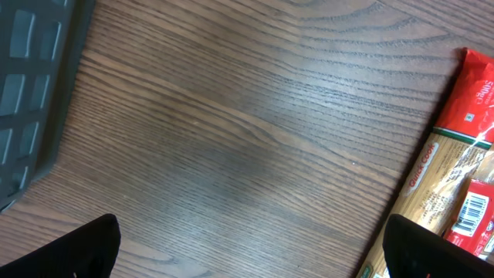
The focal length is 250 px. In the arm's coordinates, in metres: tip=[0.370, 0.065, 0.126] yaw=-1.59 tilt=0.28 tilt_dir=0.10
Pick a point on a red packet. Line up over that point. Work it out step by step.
Red packet: pixel (468, 234)
Going straight down, the gripper lands at: (252, 151)
Gap right in the picture: about 0.166 m
Gap up in the picture: about -0.052 m
Picture right, in the arm's axes = (cos(yaw), sin(yaw)) = (cos(-1.59), sin(-1.59)) = (-0.019, -1.000)
Picture up, in the arm's axes = (-sin(yaw), cos(yaw)) = (1.000, -0.019)
Move = gap right * picture right + gap up * picture up = 0.166 * (-0.019, -1.000) + (-0.052) * (1.000, -0.019) = (-0.055, -0.165) m
Target = tip + move = (0.370, 0.065) + (-0.055, -0.165) = (0.315, -0.100) m
Distance to move = sqrt((-0.055)^2 + (-0.165)^2) = 0.174 m
Lined up before moving (within 0.02 m)? 0.174 >= 0.02, so no
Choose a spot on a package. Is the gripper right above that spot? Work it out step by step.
Package: pixel (460, 140)
Going straight down, the gripper lands at: (252, 151)
Gap right in the picture: about 0.165 m
Gap up in the picture: about 0.017 m
Picture right, in the arm's axes = (cos(yaw), sin(yaw)) = (cos(-1.59), sin(-1.59)) = (-0.019, -1.000)
Picture up, in the arm's axes = (-sin(yaw), cos(yaw)) = (1.000, -0.019)
Move = gap right * picture right + gap up * picture up = 0.165 * (-0.019, -1.000) + 0.017 * (1.000, -0.019) = (0.014, -0.165) m
Target = tip + move = (0.370, 0.065) + (0.014, -0.165) = (0.384, -0.100) m
Distance to move = sqrt(0.014^2 + (-0.165)^2) = 0.166 m
Lined up (within 0.02 m)? 0.166 >= 0.02, so no
